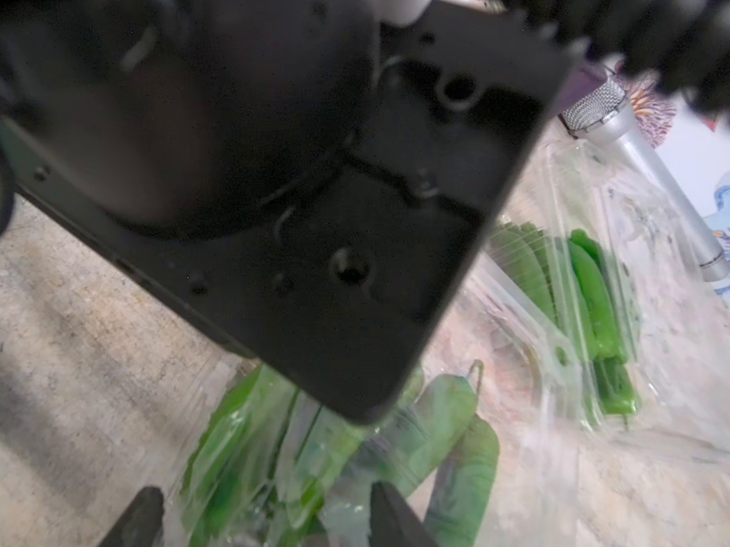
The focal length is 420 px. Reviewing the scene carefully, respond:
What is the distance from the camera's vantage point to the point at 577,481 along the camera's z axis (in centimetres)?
31.0

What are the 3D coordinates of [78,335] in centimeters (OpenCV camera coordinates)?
(-11.4, 2.3, 14.5)

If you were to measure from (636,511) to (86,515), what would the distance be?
1.166ft

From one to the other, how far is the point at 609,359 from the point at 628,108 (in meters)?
0.257

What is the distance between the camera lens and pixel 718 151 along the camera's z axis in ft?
1.551

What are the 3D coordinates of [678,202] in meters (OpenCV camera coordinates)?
(0.299, -0.065, 0.501)

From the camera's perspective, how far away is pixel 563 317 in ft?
0.967

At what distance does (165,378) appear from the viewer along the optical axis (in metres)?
0.162

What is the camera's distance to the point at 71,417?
13.5cm

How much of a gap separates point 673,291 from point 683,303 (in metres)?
0.017

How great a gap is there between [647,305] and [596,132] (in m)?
0.160

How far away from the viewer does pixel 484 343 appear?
29.9 cm

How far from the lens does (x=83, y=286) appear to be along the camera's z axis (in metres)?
0.152

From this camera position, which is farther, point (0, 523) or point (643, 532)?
point (643, 532)

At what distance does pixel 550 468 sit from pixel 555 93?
279 mm

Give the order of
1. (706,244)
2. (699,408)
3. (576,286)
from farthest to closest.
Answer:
(706,244) → (699,408) → (576,286)

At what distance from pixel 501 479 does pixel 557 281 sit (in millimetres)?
124

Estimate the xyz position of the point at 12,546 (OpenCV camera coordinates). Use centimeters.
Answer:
(-11.6, 8.5, 11.4)

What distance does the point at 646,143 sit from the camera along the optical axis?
0.477 m

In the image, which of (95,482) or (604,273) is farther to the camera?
(604,273)

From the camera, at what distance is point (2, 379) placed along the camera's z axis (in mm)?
124

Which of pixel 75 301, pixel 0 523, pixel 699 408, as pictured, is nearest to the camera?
pixel 0 523

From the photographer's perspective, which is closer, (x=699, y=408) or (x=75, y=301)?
(x=75, y=301)
